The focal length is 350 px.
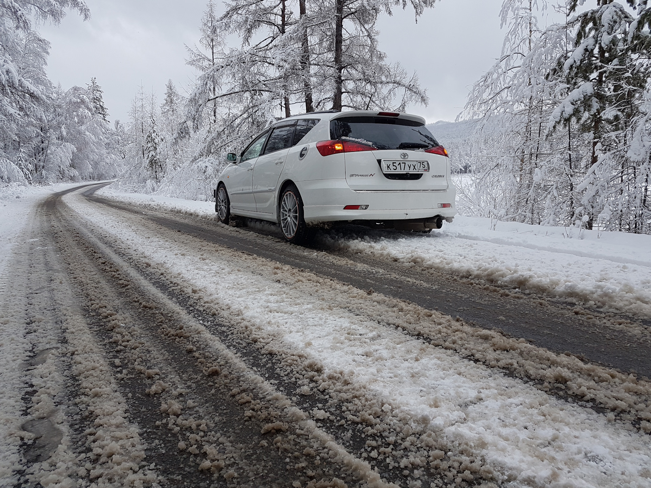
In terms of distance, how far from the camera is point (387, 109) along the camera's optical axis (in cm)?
1130

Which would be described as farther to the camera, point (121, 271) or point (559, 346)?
point (121, 271)

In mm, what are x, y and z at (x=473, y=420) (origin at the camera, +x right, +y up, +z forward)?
(532, -633, 1268)

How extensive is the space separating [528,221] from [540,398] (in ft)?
25.7

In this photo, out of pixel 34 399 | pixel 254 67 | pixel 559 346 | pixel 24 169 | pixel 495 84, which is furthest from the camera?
pixel 24 169

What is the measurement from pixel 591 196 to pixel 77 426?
300 inches

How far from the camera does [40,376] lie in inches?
62.7

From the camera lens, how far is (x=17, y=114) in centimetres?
1594

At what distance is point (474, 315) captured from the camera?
2314 millimetres

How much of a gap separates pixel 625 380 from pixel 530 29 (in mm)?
8781

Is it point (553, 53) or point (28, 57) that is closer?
point (553, 53)

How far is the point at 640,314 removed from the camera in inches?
90.9

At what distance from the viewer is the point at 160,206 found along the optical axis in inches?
467

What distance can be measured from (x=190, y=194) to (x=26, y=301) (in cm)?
1636

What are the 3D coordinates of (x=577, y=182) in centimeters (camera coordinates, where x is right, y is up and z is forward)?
(519, 126, 727)

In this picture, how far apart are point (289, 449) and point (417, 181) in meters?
3.80

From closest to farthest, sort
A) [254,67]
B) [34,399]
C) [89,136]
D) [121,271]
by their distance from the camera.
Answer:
[34,399]
[121,271]
[254,67]
[89,136]

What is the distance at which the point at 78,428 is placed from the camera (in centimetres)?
126

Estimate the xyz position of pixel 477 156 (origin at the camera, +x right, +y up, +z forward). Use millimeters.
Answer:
(3745, 2162, 8672)

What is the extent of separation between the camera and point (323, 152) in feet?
14.0

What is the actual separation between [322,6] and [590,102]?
8067 millimetres

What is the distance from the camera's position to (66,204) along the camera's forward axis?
13125 millimetres

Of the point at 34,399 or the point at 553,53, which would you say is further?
the point at 553,53
